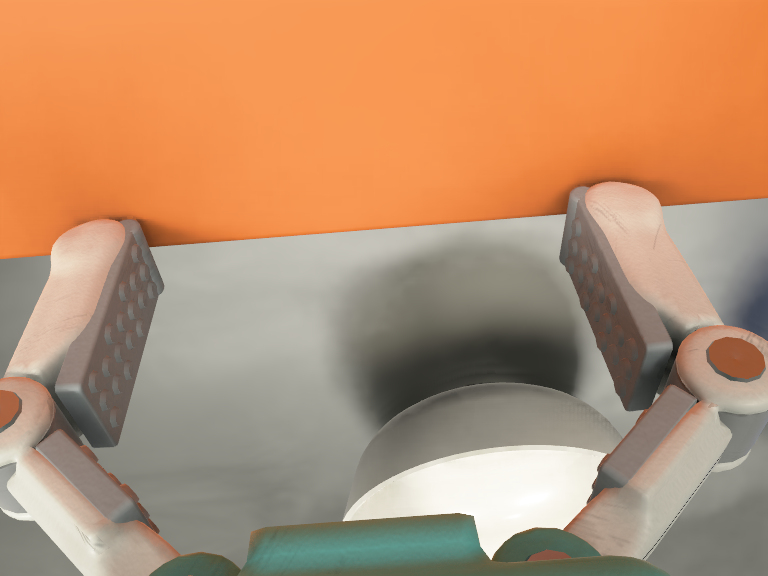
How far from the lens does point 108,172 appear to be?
10.7 centimetres

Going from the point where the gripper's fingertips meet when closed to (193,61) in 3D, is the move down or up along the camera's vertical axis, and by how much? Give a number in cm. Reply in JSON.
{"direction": "up", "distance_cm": 2.1}

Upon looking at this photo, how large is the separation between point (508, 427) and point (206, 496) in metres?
0.157

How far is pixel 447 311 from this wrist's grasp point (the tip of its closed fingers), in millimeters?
113

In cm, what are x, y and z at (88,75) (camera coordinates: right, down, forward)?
(-4.0, -2.9, 9.6)

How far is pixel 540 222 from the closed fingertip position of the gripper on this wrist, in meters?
0.098

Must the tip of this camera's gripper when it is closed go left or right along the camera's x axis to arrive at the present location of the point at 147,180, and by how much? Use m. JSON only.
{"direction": "left", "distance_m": 0.032}

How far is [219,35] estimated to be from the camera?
0.304 ft

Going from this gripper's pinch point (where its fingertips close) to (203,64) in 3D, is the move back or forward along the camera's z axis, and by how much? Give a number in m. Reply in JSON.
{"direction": "back", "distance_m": 0.024}

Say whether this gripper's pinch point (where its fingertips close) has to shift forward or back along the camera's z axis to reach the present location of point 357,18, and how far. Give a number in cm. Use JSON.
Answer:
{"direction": "back", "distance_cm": 2.8}

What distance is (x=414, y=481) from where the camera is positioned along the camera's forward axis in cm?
28.4

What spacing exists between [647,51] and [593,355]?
16.7 cm

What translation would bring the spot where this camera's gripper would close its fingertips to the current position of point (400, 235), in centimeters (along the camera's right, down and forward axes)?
(0.9, -0.6, 8.4)

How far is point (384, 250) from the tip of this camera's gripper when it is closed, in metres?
0.088

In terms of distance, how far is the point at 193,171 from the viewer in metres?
0.108

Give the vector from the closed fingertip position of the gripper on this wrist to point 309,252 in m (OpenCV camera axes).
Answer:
(-0.018, -0.001, 0.087)

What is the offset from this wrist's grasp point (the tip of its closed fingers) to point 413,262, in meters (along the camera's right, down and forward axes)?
(0.013, 0.002, 0.092)

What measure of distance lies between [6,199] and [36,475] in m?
0.049

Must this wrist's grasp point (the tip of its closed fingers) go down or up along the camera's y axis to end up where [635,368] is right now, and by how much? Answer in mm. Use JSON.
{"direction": "down", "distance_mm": 20}

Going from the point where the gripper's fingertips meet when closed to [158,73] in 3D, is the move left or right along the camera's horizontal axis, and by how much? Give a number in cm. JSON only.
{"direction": "left", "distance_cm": 2.7}
